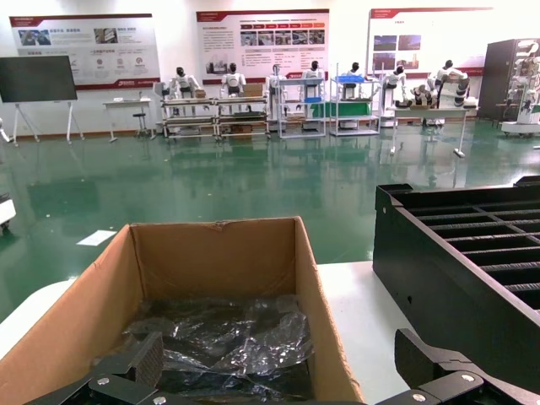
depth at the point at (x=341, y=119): 6.268 m.
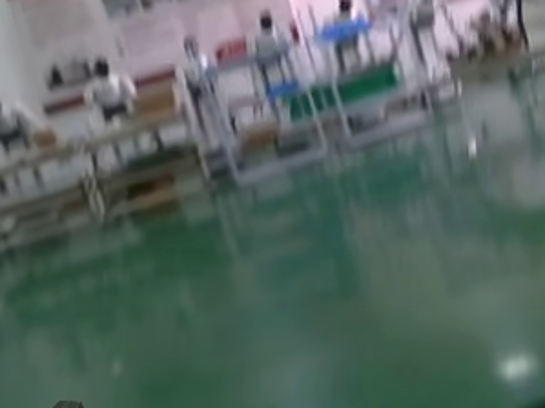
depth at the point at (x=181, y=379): 3.052 m.
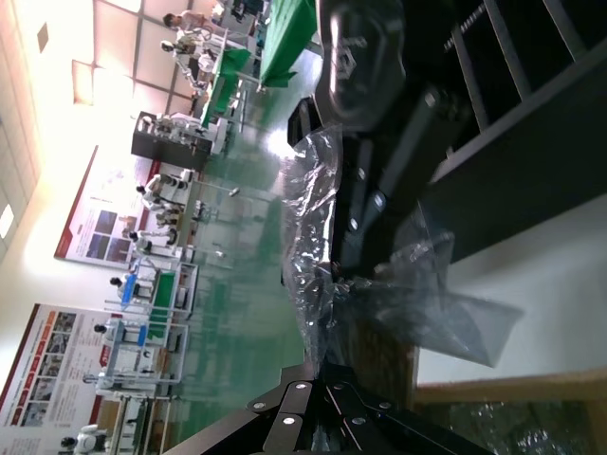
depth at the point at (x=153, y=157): 7.468 m.
